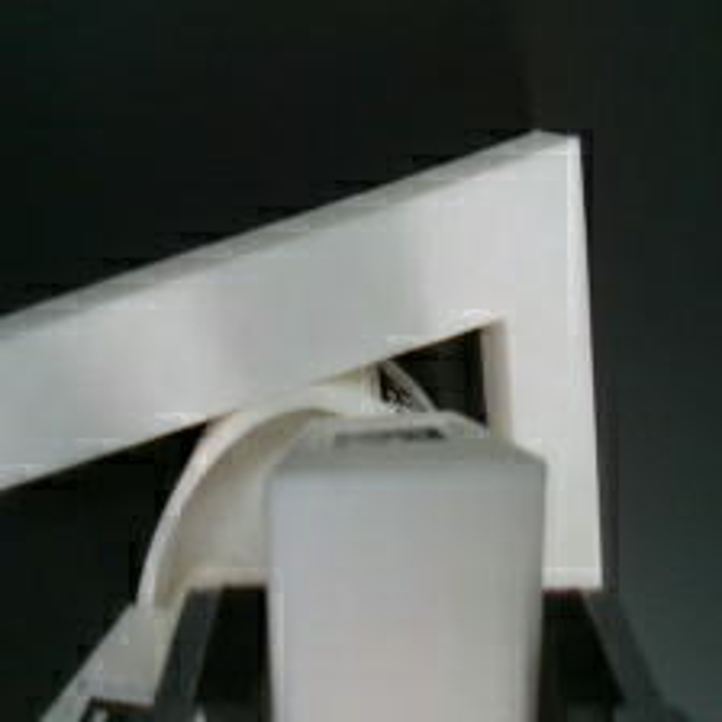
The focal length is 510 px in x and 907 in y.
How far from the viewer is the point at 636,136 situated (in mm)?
147

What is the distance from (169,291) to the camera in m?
0.119

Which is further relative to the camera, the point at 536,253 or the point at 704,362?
the point at 704,362

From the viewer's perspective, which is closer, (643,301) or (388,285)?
(388,285)

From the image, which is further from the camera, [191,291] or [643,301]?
[643,301]

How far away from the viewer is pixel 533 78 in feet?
0.472

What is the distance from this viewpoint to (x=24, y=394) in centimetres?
12.0

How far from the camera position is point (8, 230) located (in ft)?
0.472

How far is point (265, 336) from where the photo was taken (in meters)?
0.122

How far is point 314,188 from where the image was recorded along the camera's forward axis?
145 millimetres

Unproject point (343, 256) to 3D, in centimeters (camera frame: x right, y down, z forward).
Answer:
(-0.5, -1.3, 12.1)

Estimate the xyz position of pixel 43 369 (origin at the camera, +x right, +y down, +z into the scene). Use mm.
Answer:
(-75, 2, 119)

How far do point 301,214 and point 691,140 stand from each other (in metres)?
0.114

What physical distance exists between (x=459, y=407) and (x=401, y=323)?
0.041 meters

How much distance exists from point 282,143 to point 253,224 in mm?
15

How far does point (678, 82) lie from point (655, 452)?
63mm

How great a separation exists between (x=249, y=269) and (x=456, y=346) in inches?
2.57

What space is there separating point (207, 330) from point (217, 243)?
2.8cm

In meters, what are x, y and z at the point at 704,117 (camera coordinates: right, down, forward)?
(0.098, -0.039, 0.147)

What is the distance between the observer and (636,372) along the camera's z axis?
0.517 feet

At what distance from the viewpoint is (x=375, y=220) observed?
12.0cm
